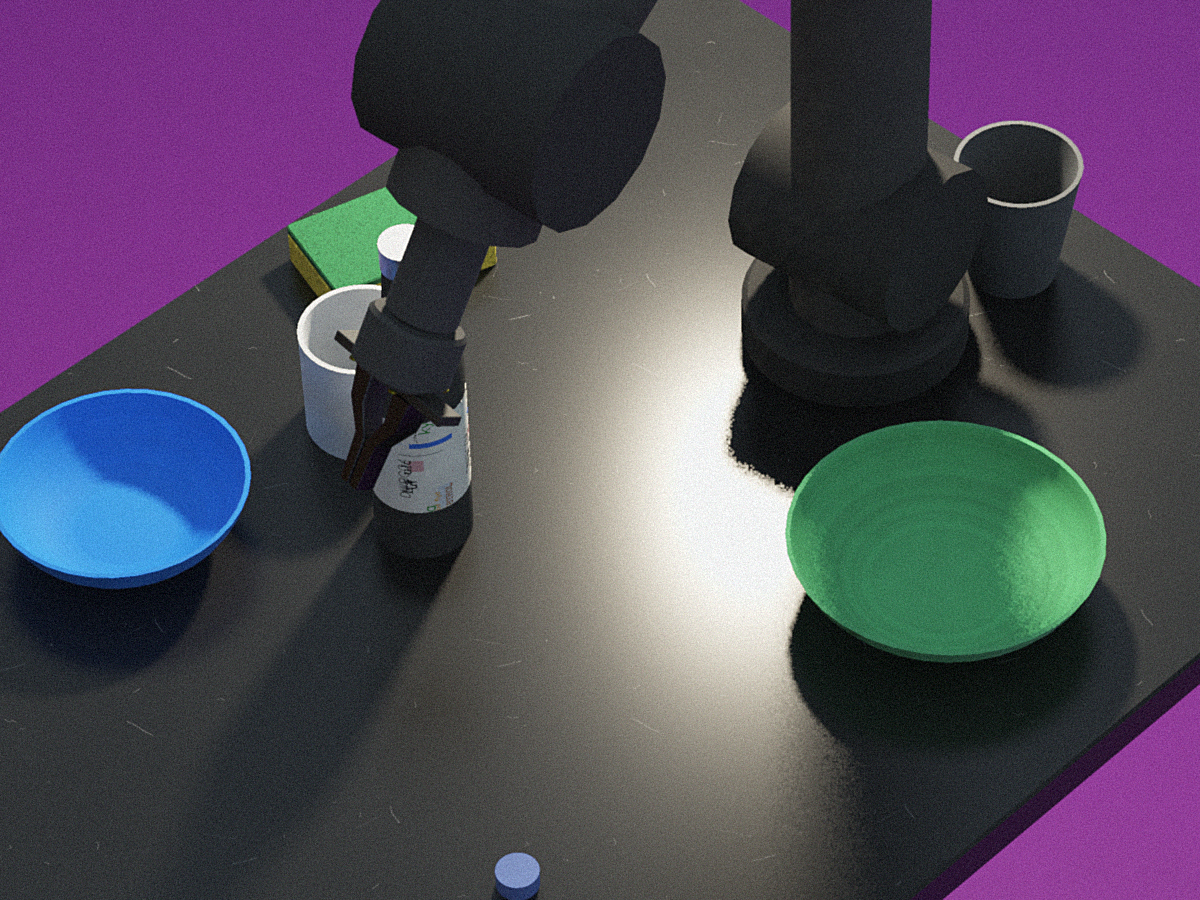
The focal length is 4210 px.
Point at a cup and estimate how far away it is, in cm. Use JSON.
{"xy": [1021, 204], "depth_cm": 259.8}
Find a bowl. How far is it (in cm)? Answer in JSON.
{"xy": [122, 487], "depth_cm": 256.2}
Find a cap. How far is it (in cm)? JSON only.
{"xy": [517, 876], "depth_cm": 233.7}
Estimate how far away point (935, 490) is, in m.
2.536
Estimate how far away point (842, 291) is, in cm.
254.8
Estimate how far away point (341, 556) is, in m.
2.524
